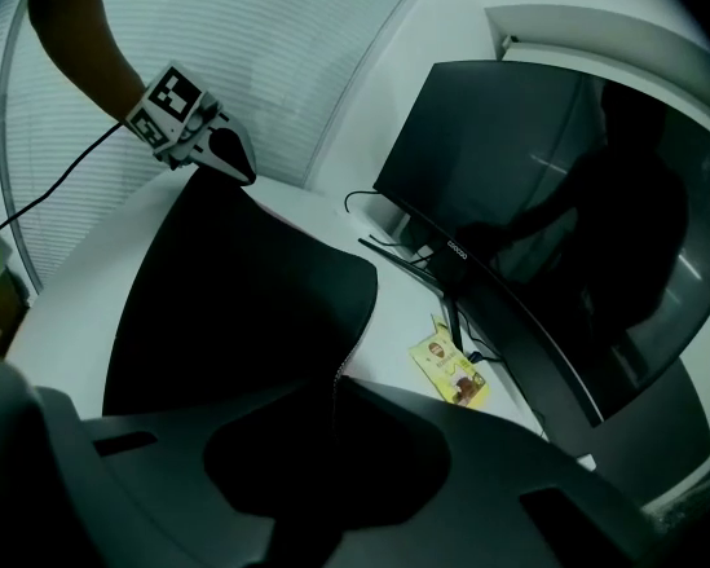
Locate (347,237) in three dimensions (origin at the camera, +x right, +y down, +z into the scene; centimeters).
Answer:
(-1.6, -10.1, 41.9)

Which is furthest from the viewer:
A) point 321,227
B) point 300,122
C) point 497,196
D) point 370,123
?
point 370,123

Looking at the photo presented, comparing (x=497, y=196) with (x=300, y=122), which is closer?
(x=497, y=196)

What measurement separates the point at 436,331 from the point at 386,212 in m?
0.668

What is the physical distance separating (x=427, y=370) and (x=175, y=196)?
43.2cm

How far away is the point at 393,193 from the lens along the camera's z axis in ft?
1.479

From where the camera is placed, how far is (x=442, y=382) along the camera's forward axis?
20.4cm

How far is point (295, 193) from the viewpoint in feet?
1.661

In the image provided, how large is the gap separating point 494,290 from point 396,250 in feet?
0.912

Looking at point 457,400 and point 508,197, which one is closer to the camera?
point 457,400

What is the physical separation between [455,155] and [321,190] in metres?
0.455

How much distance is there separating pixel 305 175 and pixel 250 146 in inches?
14.58

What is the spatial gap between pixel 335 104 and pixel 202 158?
0.478 meters

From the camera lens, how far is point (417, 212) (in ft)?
1.291

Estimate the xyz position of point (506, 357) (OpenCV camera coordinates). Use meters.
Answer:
(0.280, 0.133, 0.304)

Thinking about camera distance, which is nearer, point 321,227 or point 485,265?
point 485,265

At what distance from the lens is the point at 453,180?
321 millimetres

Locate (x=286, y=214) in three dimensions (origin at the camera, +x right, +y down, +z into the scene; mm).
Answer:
(-134, -139, 359)

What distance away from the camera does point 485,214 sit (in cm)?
27.5

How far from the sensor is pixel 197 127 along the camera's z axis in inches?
6.38

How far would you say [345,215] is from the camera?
56.0 cm

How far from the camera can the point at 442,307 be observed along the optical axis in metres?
0.389

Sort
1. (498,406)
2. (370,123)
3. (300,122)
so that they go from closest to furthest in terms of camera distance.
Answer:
(498,406) < (300,122) < (370,123)
